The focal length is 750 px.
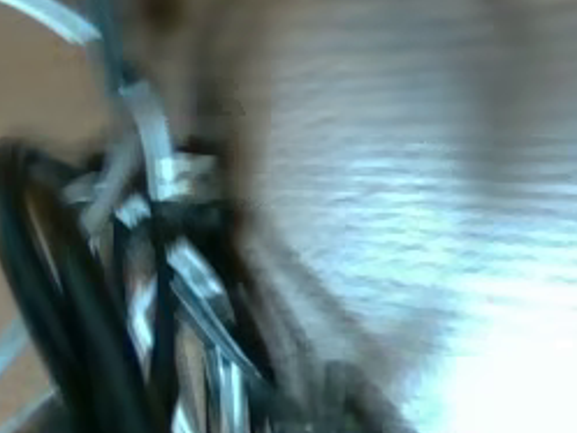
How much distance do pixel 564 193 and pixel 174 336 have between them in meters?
0.103

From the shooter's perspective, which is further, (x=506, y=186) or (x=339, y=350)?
(x=339, y=350)

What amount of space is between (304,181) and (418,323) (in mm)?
43

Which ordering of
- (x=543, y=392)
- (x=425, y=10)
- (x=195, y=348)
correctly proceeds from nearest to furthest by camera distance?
(x=425, y=10) → (x=543, y=392) → (x=195, y=348)

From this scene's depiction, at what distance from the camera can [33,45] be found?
0.649ft

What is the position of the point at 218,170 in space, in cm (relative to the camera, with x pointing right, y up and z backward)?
(-1.8, 1.2, -19.0)

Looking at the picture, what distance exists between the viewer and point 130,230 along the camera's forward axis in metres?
0.201

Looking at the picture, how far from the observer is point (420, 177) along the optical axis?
0.169 meters

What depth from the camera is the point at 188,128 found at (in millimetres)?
188

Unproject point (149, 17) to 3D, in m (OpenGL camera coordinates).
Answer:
(-0.034, 0.049, -0.180)

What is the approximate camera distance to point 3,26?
0.654 ft

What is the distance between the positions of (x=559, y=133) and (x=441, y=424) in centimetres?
8.0

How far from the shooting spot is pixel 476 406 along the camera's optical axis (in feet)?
0.615

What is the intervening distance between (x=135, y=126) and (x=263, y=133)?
37 mm

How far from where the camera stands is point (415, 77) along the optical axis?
16.0 centimetres

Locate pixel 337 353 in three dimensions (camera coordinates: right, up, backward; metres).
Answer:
(0.012, -0.035, -0.198)

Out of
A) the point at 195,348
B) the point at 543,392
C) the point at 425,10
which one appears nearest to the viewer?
the point at 425,10

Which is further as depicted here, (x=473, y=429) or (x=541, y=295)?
(x=473, y=429)

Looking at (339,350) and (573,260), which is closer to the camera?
(573,260)

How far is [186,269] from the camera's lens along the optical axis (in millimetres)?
197

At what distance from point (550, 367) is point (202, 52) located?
0.347 feet

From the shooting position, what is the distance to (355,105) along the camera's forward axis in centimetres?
16.8
